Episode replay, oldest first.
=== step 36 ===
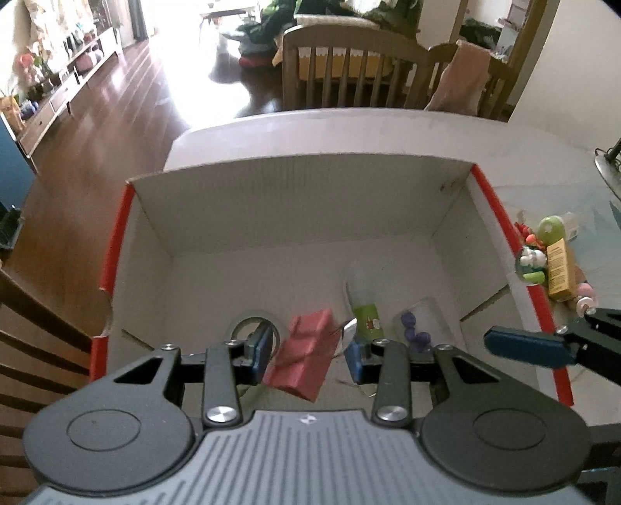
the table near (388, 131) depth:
39.3 centimeters
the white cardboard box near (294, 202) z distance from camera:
23.1 centimeters
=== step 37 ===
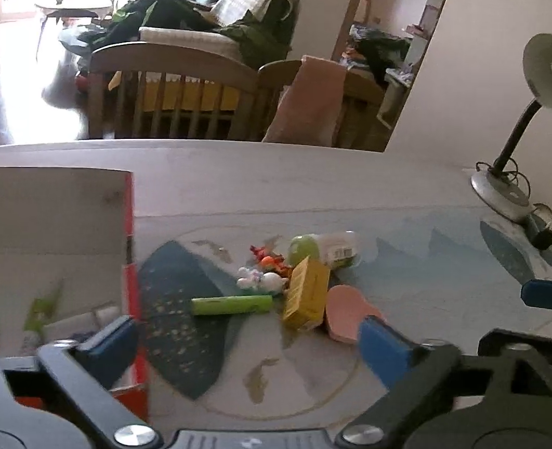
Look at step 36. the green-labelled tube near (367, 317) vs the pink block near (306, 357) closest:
the pink block
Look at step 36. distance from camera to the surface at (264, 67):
190.5 centimeters
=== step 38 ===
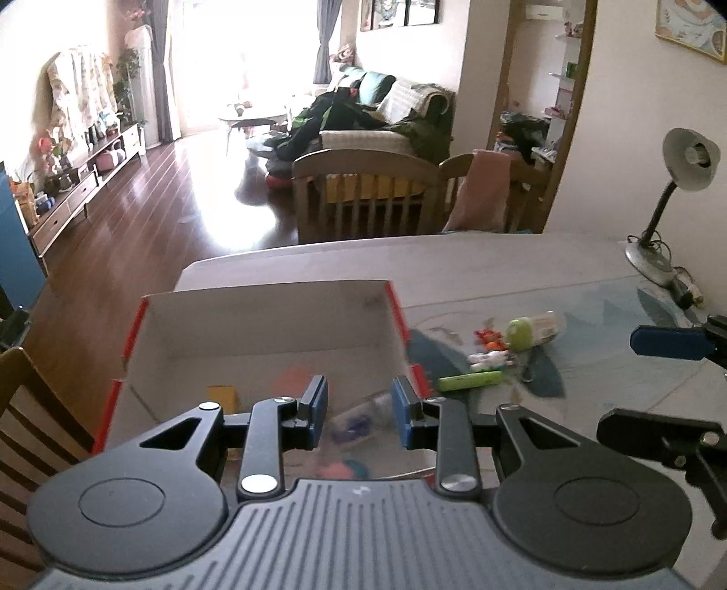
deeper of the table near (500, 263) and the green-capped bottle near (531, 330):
the table
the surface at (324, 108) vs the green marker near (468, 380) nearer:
the green marker near (468, 380)
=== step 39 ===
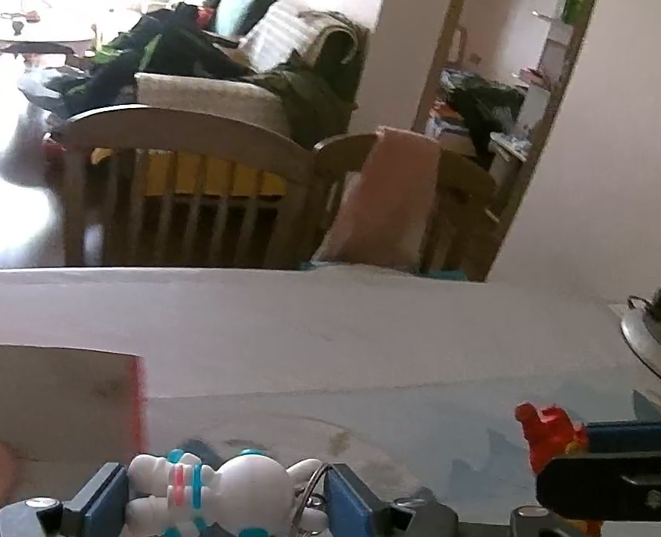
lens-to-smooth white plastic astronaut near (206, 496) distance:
14.1 centimeters
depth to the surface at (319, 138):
194.4 centimeters
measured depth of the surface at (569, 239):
124.6 centimeters
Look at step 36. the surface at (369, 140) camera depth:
38.0 centimeters
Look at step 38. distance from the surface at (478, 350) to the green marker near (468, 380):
7.1 centimeters
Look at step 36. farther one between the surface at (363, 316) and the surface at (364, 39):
the surface at (364, 39)
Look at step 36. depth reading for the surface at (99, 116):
171.2 centimeters
